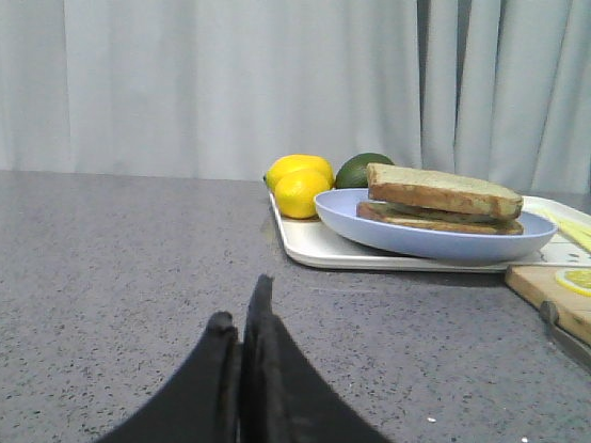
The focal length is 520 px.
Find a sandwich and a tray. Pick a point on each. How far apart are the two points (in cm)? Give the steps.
Sandwich: at (416, 198), depth ~ 48.3 cm
Tray: at (317, 239), depth ~ 53.4 cm
Difference across the image ~ 9.3 cm
Depth difference = 53.4 - 48.3 = 5.1 cm
Distance = sqrt(difference across the image**2 + depth difference**2) = sqrt(9.3**2 + 5.1**2) = 10.6 cm
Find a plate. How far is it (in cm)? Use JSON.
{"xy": [492, 246], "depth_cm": 42.0}
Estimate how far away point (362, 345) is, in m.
0.34
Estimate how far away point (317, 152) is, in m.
0.79
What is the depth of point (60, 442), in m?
0.24
